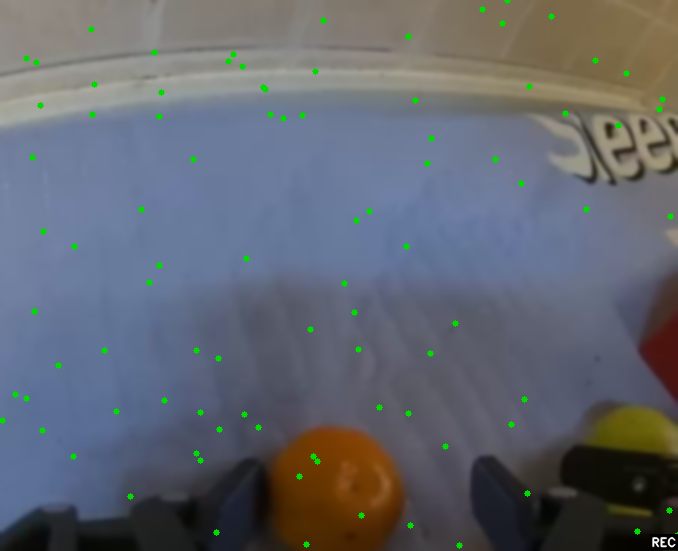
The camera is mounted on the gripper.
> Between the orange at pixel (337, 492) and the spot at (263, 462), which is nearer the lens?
The orange at pixel (337, 492)
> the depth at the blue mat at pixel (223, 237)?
About 0.21 m
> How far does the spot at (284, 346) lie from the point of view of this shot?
About 0.19 m
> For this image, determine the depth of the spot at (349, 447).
About 0.14 m
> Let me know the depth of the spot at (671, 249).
About 0.32 m
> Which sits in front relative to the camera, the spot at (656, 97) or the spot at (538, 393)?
The spot at (538, 393)
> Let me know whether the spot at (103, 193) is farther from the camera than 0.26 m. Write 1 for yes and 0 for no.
0
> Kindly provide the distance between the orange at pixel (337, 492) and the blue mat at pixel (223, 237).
About 0.11 m
